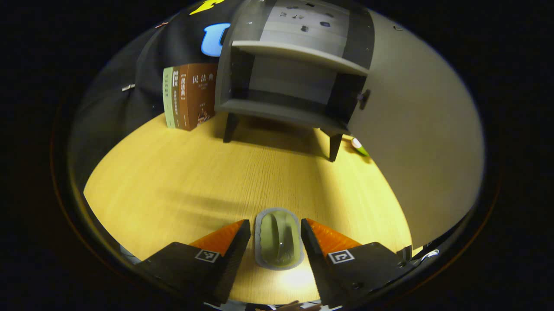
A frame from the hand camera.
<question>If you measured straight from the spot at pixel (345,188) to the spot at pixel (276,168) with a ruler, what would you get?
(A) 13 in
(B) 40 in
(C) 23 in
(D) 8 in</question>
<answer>D</answer>
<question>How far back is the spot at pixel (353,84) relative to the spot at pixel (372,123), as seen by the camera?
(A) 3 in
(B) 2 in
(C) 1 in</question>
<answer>A</answer>
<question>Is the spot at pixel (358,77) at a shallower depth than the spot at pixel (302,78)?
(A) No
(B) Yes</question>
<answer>B</answer>
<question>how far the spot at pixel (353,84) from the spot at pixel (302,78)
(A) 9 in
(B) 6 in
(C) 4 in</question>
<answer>A</answer>
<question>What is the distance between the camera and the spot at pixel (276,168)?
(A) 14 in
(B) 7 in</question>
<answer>A</answer>
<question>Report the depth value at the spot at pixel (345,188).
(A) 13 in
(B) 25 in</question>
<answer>A</answer>
